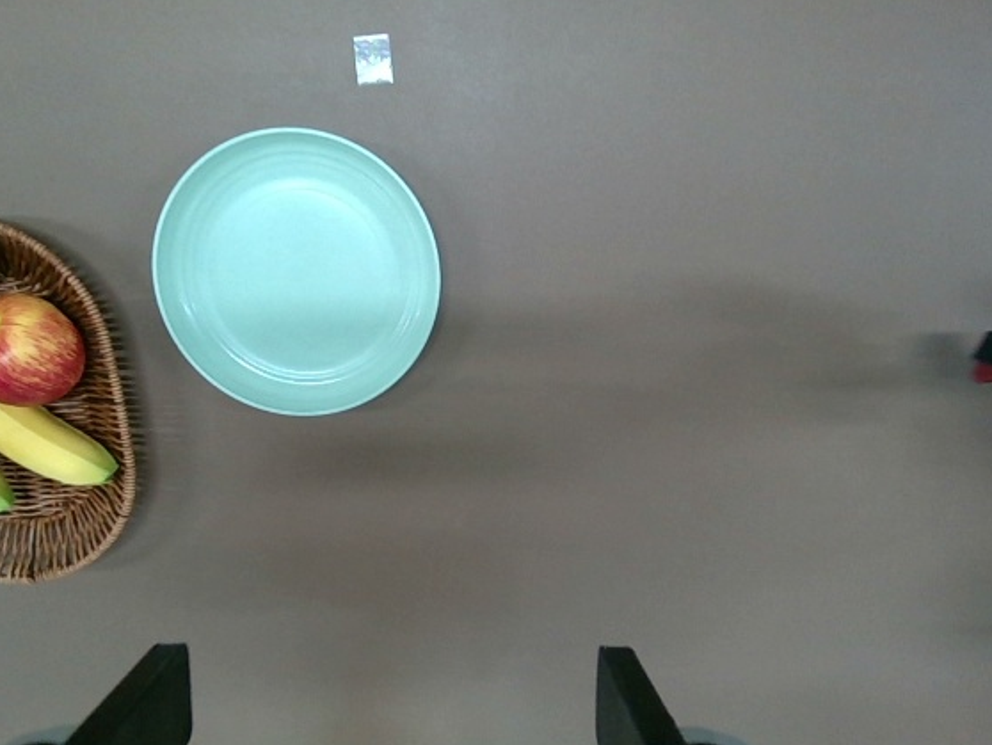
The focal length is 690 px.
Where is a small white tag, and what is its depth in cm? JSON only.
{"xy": [376, 59], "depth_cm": 45.7}
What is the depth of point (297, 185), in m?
0.477
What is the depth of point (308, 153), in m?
0.466
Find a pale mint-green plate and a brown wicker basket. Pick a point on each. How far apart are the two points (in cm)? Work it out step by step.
Pale mint-green plate: at (299, 269), depth ≈ 49.5 cm
Brown wicker basket: at (91, 500), depth ≈ 53.9 cm
Gap across the image ≈ 24.5 cm
Depth gap = 53.9 − 49.5 = 4.4 cm
Total distance = √(gap across the image² + depth gap²) = √(24.5² + 4.4²) = 24.9 cm
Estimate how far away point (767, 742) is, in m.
0.632
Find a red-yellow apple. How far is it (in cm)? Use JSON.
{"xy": [16, 349], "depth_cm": 43.6}
